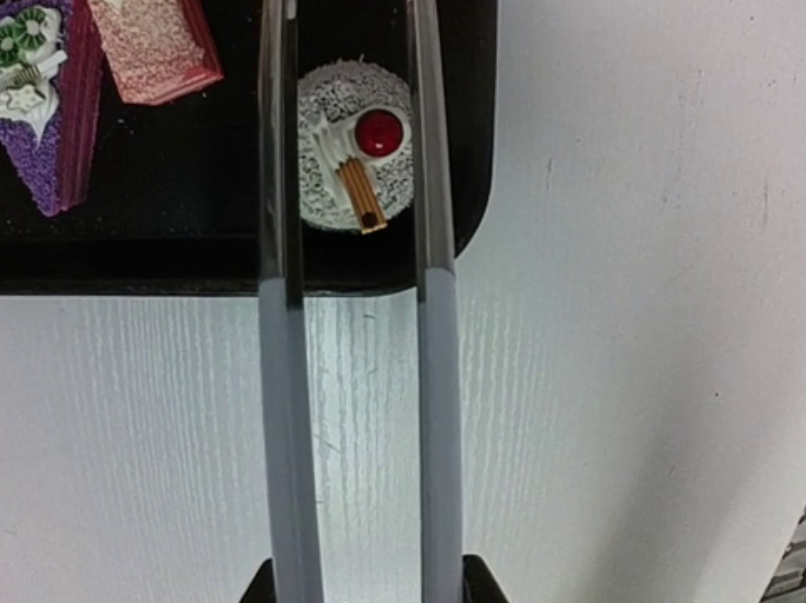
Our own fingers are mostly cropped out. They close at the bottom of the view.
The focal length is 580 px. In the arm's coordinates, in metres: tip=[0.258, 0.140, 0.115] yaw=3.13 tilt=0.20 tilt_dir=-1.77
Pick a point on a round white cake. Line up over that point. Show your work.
Round white cake: at (340, 91)
Where the gripper would land: (360, 350)
Gap right in the picture ≈ -0.005 m
Gap up in the picture ≈ 0.089 m
Picture right, in the arm's axes = (cos(yaw), sin(yaw)) = (cos(3.13), sin(3.13)) = (-1.000, 0.012)
Picture up, in the arm's axes = (-sin(yaw), cos(yaw)) = (-0.012, -1.000)
Move = gap right · picture right + gap up · picture up = -0.005 · (-1.000, 0.012) + 0.089 · (-0.012, -1.000) = (0.004, -0.089) m
Goal = tip + move = (0.258, 0.140) + (0.004, -0.089) = (0.262, 0.051) m
Distance to move = √(0.004² + (-0.089)²) = 0.089 m
Already lined up (within 0.02 m)? 0.089 ≥ 0.02, so no
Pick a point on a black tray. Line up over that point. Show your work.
Black tray: at (164, 226)
Where the gripper would land: (360, 350)
Gap right in the picture ≈ -0.069 m
Gap up in the picture ≈ 0.048 m
Picture right, in the arm's axes = (cos(yaw), sin(yaw)) = (cos(3.13), sin(3.13)) = (-1.000, 0.012)
Picture up, in the arm's axes = (-sin(yaw), cos(yaw)) = (-0.012, -1.000)
Move = gap right · picture right + gap up · picture up = -0.069 · (-1.000, 0.012) + 0.048 · (-0.012, -1.000) = (0.068, -0.049) m
Goal = tip + move = (0.258, 0.140) + (0.068, -0.049) = (0.326, 0.091) m
Distance to move = √(0.068² + (-0.049)²) = 0.084 m
Already lined up (within 0.02 m)? 0.084 ≥ 0.02, so no
